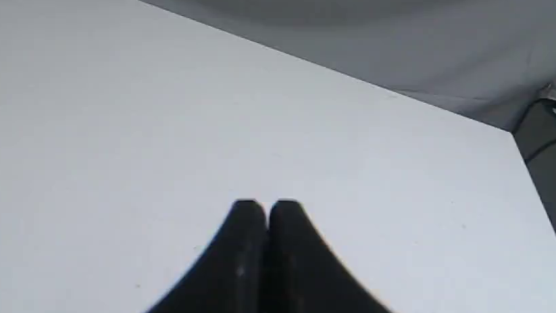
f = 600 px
Measured in 3D, the distance from the point at (513, 105) to the point at (342, 115) is 53 cm.
The distance from the point at (327, 52) to the point at (64, 163) is 55 cm.
The direct distance between the point at (459, 202) and the point at (5, 36) works out to 41 cm.
